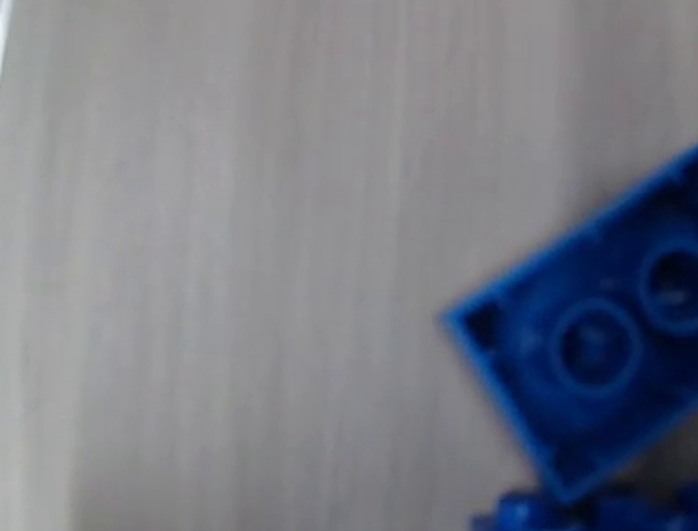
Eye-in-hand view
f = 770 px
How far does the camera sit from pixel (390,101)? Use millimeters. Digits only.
126
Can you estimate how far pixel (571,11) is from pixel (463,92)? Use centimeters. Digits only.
2.6
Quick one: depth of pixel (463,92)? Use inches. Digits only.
5.0
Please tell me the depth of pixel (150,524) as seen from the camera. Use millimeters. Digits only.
122
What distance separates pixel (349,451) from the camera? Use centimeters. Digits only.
12.3
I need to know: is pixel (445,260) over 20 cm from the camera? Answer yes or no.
No
